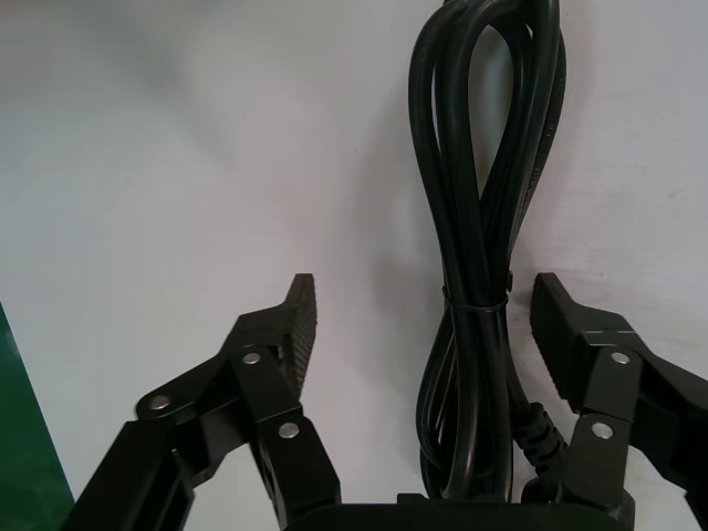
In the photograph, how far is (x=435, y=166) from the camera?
0.133 m

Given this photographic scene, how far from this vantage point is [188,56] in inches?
7.32

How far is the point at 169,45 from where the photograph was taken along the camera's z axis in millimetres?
188

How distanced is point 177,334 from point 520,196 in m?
0.180

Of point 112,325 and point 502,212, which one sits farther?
point 112,325

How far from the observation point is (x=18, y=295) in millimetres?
295

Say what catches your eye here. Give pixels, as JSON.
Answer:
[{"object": "cable", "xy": [474, 300]}]

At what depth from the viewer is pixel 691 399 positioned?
0.093 meters

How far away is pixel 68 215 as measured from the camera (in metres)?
0.252

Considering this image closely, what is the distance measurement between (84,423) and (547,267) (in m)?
0.292

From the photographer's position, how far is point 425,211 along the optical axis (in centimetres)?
16.1

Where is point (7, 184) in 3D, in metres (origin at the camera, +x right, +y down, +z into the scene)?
(-0.180, -0.042, 0.267)

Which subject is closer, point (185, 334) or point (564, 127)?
point (564, 127)

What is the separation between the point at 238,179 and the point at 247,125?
0.072 feet

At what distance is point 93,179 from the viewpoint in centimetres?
23.4

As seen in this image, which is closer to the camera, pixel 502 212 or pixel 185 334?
pixel 502 212

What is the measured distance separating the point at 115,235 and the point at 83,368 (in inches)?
3.93

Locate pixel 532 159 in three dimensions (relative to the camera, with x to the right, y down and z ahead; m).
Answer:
(0.048, -0.029, 0.127)
